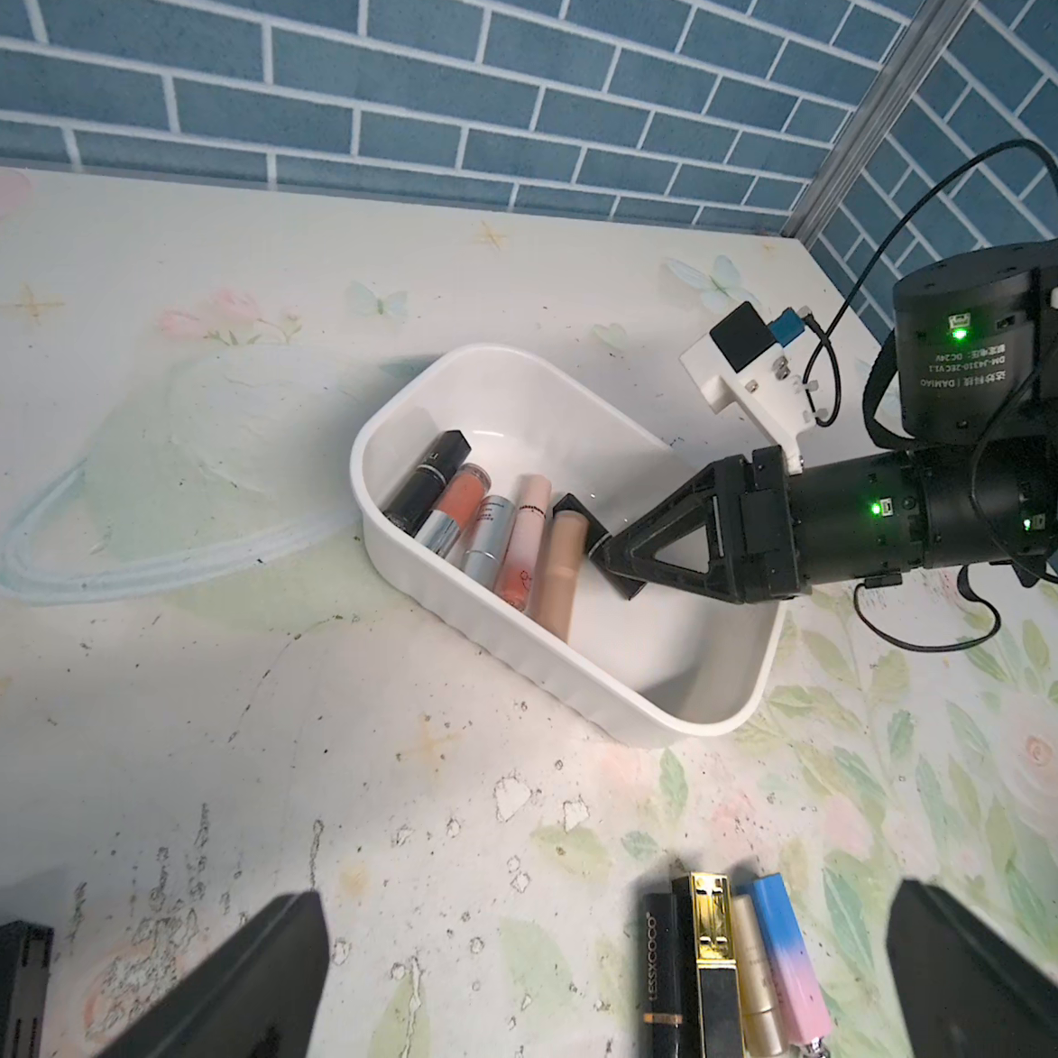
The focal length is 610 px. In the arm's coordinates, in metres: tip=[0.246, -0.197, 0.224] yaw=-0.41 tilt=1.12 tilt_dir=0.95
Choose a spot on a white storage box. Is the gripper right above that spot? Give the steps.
White storage box: pixel (657, 668)
Going straight down, the gripper lands at: (403, 967)
Offset right in the picture: about 0.127 m
Offset up in the picture: about 0.149 m
Picture right, in the arm's axes = (cos(yaw), sin(yaw)) = (cos(-0.41), sin(-0.41)) = (0.917, -0.399)
Picture up, in the arm's axes = (-sin(yaw), cos(yaw)) = (0.399, 0.917)
Move = offset right * picture right + offset up * picture up = 0.127 * (0.917, -0.399) + 0.149 * (0.399, 0.917) = (0.176, 0.086) m
New position = tip + move = (0.246, -0.197) + (0.176, 0.086) = (0.422, -0.111) m
Distance to move = sqrt(0.176^2 + 0.086^2) = 0.196 m
Lined up (within 0.02 m)? 0.196 >= 0.02, so no
